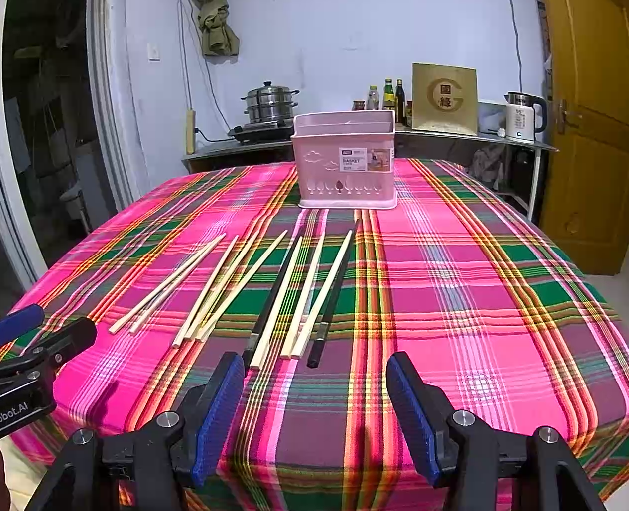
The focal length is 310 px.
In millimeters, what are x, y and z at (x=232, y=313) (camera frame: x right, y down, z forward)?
(-69, 48, 251)

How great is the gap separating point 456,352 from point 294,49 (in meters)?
1.853

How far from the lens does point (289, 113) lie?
146.6 centimetres

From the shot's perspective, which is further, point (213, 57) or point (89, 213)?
point (89, 213)

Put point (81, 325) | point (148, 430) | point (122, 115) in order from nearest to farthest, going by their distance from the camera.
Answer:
point (148, 430)
point (81, 325)
point (122, 115)

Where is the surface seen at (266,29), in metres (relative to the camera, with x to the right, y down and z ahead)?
(-0.280, -1.373, 1.459)

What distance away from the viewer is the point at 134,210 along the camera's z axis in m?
0.587

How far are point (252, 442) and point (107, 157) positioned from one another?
1.528 m

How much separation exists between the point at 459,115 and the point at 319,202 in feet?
3.497

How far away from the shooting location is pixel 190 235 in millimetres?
411

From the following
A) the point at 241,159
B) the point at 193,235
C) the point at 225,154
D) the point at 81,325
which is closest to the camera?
the point at 81,325

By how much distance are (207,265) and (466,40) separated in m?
1.837

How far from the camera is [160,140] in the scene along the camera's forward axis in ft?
4.108

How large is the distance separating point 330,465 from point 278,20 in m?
2.004

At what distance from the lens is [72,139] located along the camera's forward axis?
2.066 m

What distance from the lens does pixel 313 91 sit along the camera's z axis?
5.302ft

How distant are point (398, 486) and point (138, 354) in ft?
0.697

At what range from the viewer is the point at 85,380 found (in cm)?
18.4

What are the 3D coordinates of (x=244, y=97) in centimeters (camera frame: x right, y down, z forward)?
(-36.2, -83.2, 142.7)

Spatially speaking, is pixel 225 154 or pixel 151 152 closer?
pixel 151 152

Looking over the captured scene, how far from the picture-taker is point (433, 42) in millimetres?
1322

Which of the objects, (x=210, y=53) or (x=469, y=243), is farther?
(x=210, y=53)

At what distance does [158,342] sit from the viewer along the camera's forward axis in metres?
0.223
